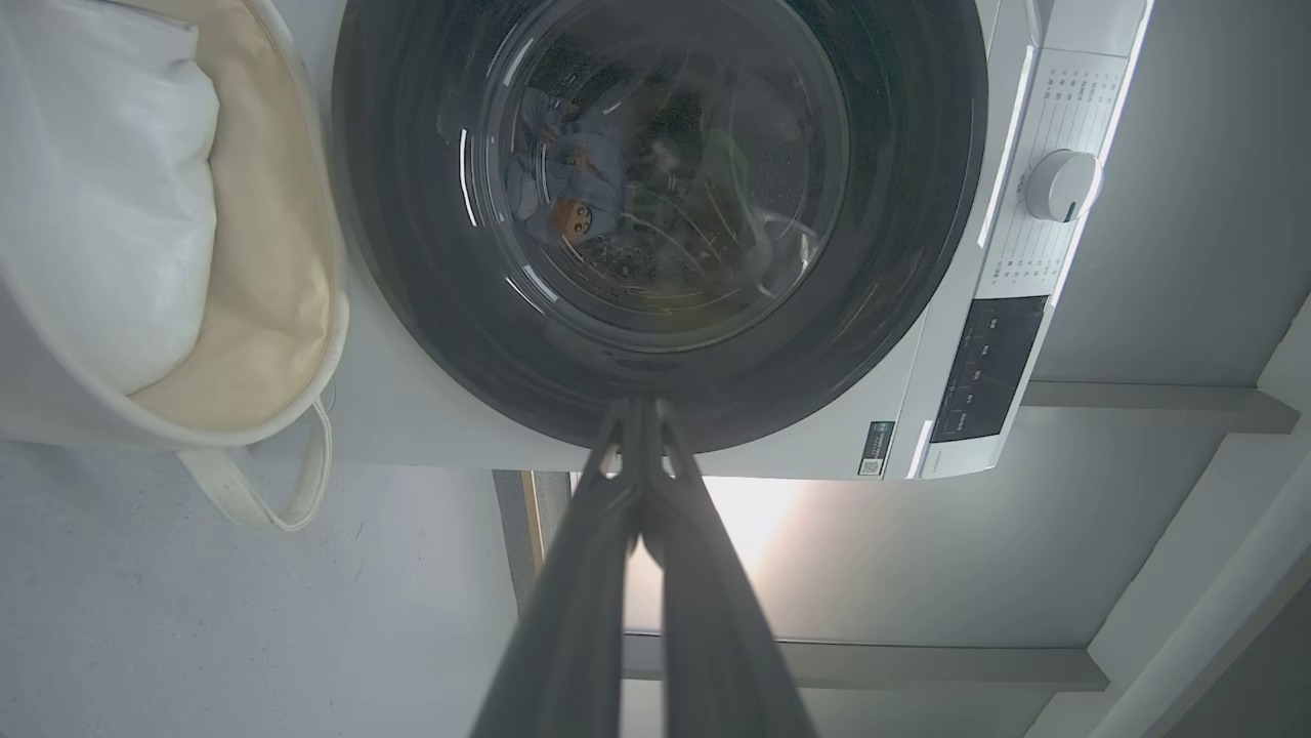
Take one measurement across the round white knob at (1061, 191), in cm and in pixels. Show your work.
Real span ≈ 6.2 cm
Opposite edges: (1057, 220), (1069, 150)
Span in the image = √((1069 - 1057)² + (220 - 150)²) = 71 px
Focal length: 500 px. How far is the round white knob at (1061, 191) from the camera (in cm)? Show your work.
Distance = focal length · real span / span in the image = 500 · 6.2 / 71 = 43.7 cm
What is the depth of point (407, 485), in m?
0.979
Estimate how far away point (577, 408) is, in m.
0.482
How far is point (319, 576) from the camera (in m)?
0.739
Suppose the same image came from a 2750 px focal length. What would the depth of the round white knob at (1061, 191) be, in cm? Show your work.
Distance = focal length · real span / span in the image = 2750 · 6.2 / 71 = 240.1 cm
